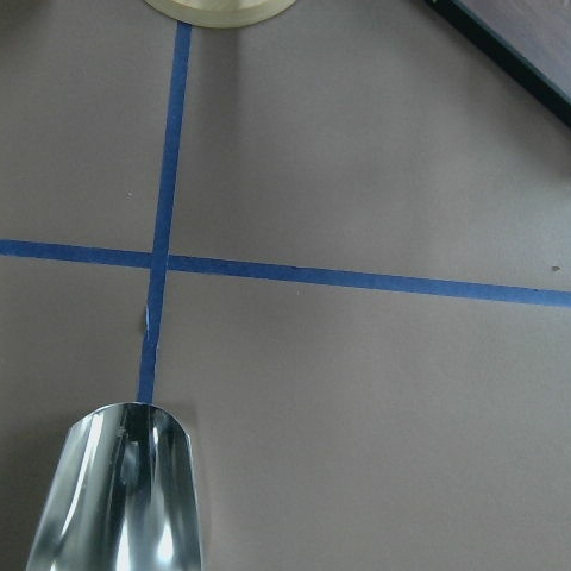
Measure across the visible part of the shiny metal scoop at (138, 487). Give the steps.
Actual size ~ 8.1 cm
Edges: (51, 487), (193, 487)
Apparent size = 193 - 51 = 142 px
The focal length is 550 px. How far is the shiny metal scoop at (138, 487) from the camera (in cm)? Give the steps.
Depth = focal length * actual size / apparent size = 550 * 8.1 / 142 = 31.4 cm
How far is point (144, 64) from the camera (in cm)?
36.1
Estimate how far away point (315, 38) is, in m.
0.369
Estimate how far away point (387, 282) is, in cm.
35.8
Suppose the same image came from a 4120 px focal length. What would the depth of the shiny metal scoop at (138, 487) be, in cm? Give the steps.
Depth = focal length * actual size / apparent size = 4120 * 8.1 / 142 = 235.0 cm
